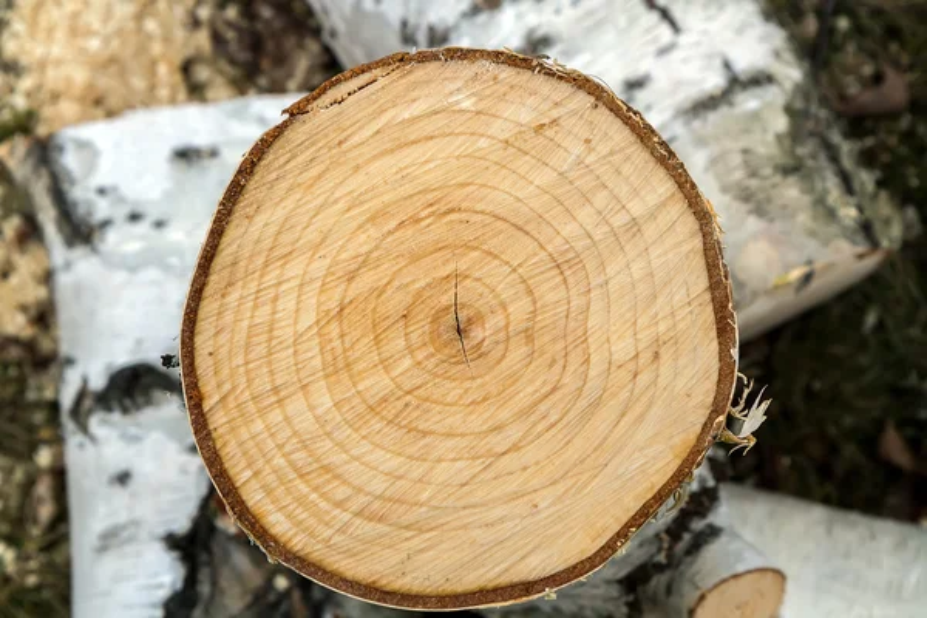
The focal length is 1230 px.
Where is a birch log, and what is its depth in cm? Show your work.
Position in the image: (455, 331)
Edge pixels: (302, 572), (607, 90)
Span in pixels = √((607 - 302)² + (572 - 90)²) = 570 px
Real span ≈ 15.0 cm
Depth = focal length × real span / span in pixels = 1230 × 15.0 / 570 = 32.4 cm
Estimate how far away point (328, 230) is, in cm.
32.3
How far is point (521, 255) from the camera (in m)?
0.32
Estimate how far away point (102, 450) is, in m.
0.43
